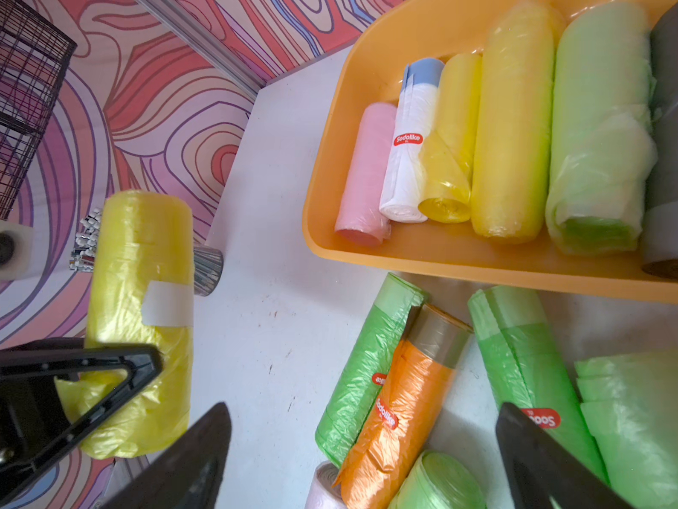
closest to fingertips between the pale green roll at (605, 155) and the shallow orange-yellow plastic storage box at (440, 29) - the pale green roll
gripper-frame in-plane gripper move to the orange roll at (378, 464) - right 10 mm, then down 131 mm
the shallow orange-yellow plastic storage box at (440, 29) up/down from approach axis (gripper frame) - up 149 mm
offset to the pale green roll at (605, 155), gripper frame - right 131 mm, then up 64 mm, then forward 101 mm
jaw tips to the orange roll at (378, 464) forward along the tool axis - 60 mm
